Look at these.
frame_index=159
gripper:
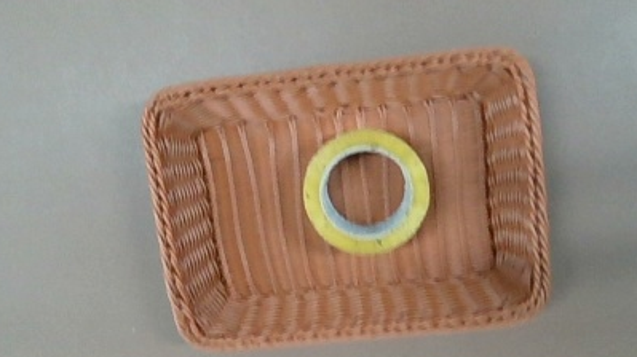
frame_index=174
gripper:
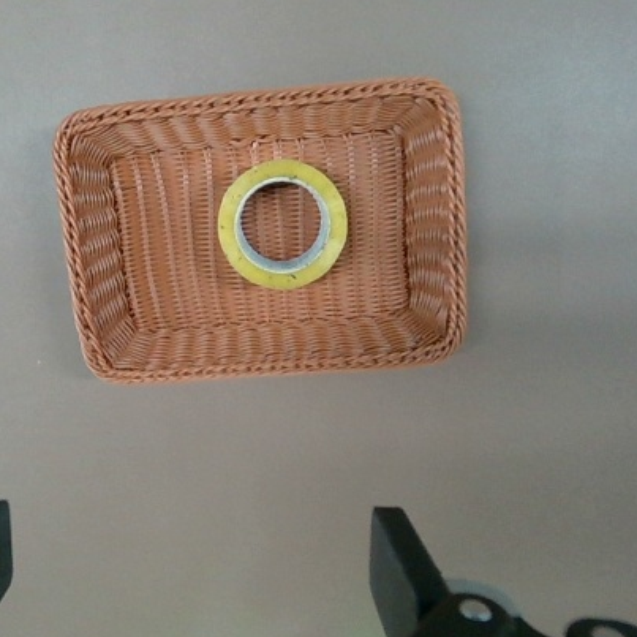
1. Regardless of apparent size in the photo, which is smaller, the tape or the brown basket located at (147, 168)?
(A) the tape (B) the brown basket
A
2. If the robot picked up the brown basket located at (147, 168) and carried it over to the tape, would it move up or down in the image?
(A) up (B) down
B
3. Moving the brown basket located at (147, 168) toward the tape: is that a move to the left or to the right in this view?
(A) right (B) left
A
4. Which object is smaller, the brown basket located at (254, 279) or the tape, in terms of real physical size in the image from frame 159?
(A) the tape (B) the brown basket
A
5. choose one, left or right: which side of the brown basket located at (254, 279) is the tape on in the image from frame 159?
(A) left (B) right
B
